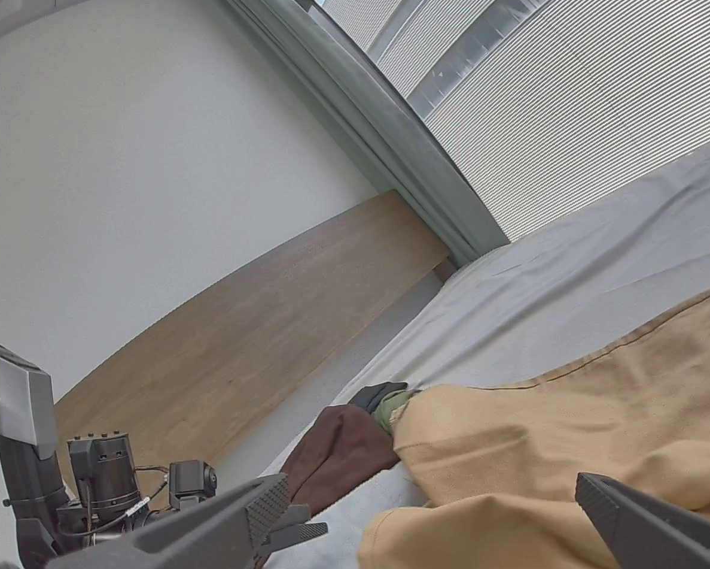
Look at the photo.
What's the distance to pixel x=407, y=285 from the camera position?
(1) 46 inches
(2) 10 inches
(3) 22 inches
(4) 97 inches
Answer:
(1)
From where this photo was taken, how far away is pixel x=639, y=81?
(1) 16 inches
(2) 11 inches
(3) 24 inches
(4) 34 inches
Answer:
(3)
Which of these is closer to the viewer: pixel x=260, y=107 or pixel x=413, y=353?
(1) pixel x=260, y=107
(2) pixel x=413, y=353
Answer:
(2)
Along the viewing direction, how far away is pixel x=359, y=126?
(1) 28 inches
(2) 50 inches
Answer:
(2)
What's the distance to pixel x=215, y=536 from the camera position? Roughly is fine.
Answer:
2 inches
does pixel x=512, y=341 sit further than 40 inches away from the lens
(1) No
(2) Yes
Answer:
(1)
